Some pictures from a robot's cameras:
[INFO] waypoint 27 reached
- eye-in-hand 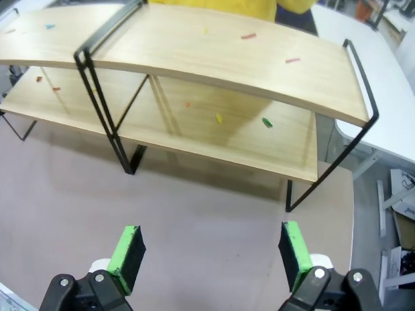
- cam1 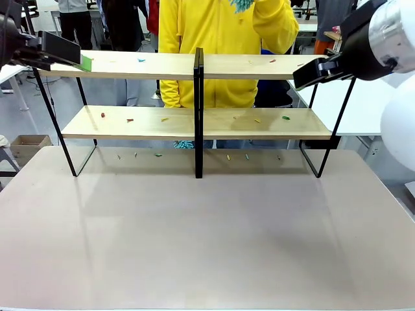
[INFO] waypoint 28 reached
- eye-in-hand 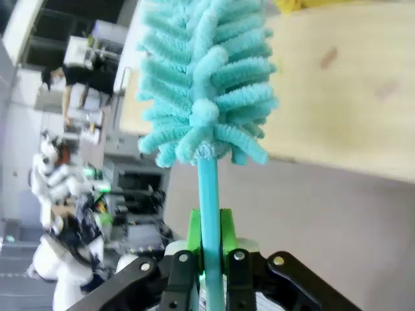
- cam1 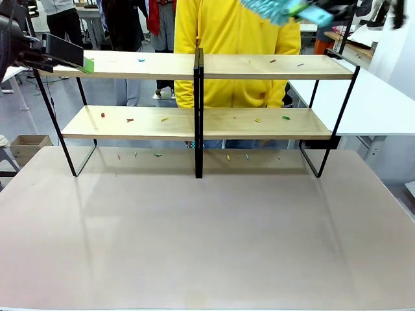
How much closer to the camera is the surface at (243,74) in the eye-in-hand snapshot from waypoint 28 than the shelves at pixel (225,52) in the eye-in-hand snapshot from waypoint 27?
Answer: 21.0 cm
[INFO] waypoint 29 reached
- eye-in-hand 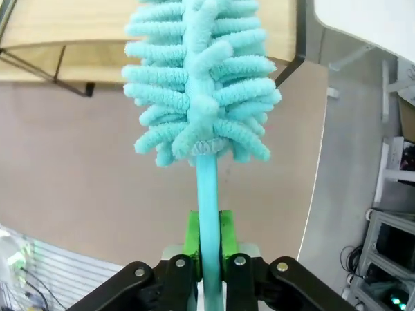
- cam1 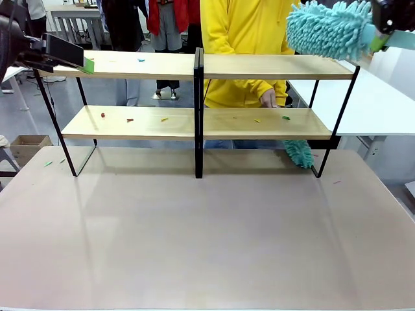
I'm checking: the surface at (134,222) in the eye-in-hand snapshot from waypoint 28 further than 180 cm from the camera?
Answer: yes
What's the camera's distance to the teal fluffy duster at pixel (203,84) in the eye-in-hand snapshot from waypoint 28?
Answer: about 10.3 cm
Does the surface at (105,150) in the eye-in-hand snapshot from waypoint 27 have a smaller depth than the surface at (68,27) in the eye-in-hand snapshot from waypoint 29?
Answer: no
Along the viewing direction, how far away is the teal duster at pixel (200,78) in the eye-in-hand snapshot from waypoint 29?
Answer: about 10.3 cm
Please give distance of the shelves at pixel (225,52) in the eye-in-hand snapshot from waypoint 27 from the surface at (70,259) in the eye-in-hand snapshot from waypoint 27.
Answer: about 53.3 cm
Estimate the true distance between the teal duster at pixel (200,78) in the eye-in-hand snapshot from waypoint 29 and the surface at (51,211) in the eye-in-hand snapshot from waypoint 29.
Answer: about 67.4 cm
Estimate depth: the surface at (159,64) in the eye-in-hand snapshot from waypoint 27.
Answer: about 29.4 cm
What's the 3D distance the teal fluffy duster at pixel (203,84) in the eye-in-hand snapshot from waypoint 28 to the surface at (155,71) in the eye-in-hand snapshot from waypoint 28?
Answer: about 2.5 cm
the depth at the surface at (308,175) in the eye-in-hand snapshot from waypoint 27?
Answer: about 41.8 cm
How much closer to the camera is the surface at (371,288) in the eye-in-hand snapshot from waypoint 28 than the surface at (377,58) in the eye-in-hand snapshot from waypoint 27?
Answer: 61.8 cm
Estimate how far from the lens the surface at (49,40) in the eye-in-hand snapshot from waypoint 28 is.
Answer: about 467.3 cm
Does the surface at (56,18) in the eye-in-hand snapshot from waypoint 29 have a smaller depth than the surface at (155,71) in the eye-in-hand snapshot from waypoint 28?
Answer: no
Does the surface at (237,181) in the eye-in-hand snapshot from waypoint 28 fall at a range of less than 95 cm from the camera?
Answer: yes
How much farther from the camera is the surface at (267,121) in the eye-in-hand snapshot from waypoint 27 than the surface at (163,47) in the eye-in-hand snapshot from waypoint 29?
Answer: 35.4 cm
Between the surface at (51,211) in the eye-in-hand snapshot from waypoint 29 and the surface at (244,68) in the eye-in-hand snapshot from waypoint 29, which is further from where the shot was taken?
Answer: the surface at (51,211) in the eye-in-hand snapshot from waypoint 29
